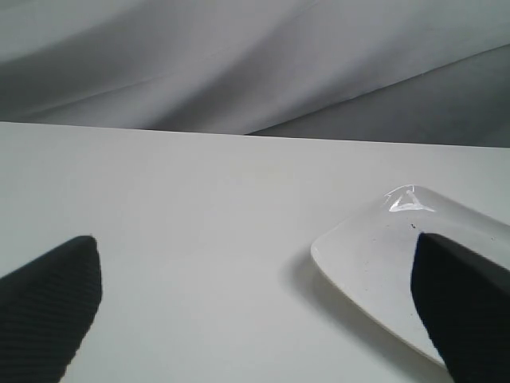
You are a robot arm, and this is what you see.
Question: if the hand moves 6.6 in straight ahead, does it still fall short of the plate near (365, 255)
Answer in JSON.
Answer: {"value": true}

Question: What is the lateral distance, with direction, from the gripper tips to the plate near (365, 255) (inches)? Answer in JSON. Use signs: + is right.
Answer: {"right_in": 4.4}

